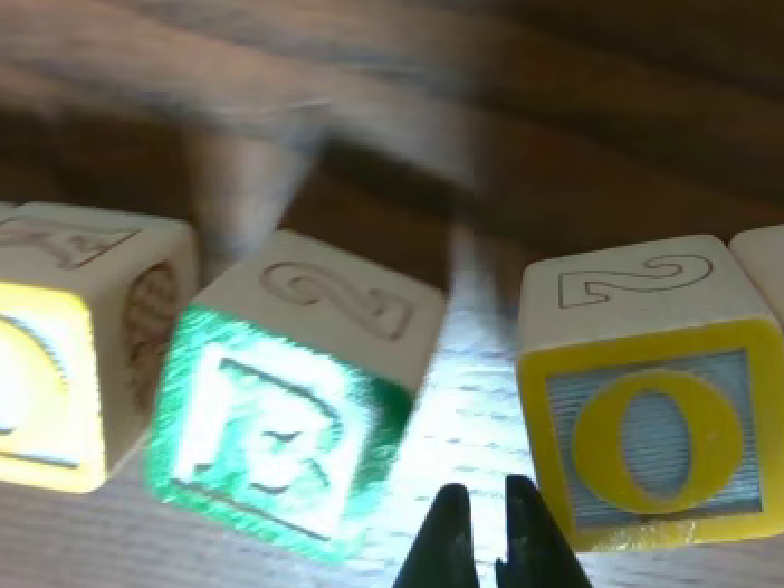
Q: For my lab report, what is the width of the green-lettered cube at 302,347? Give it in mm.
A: Roughly 30 mm
